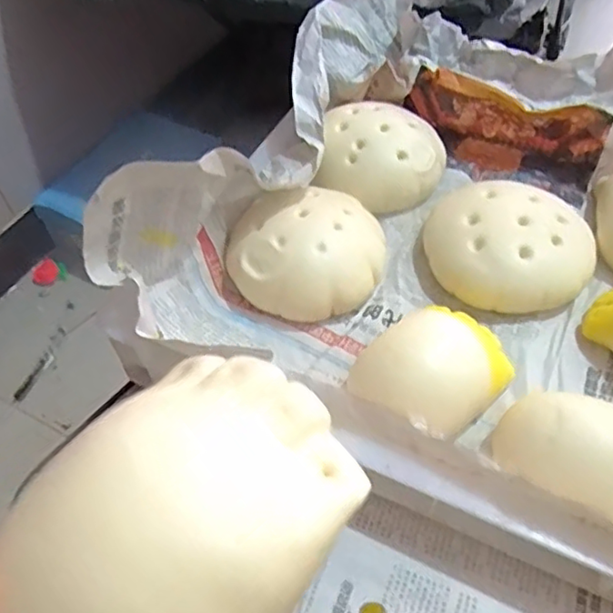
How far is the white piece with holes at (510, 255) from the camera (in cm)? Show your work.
Endpoints: (423, 247), (596, 247)
True size: about 13.5 cm
Size in the image = 596 - 423 = 173 px
Focal length: about 610 px
Distance from the camera = focal length * true size / size in the image = 610 * 13.5 / 173 = 47.6 cm
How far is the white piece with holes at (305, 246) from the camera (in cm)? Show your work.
Endpoints: (224, 254), (385, 254)
True size: about 12.5 cm
Size in the image = 385 - 224 = 161 px
Distance from the camera = focal length * true size / size in the image = 610 * 12.5 / 161 = 47.4 cm
